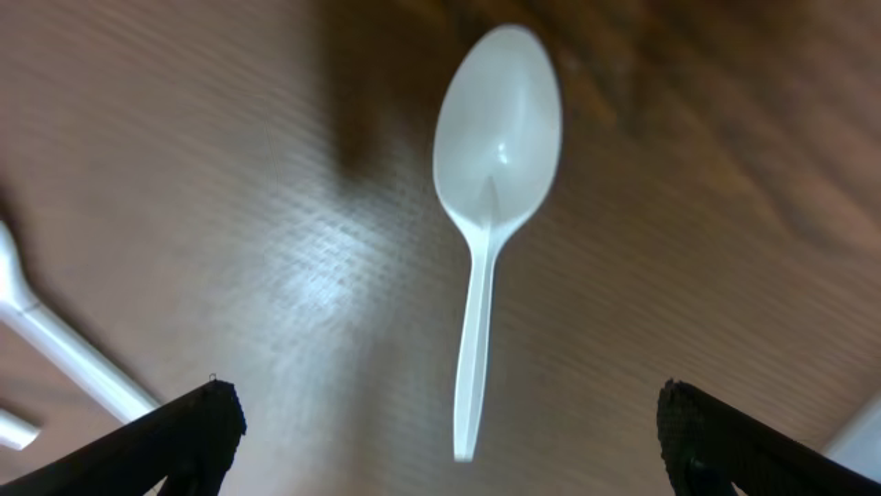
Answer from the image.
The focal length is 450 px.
> Estimate the distance between the fingertips and the white plastic utensil @ (500, 126).
8.1 cm
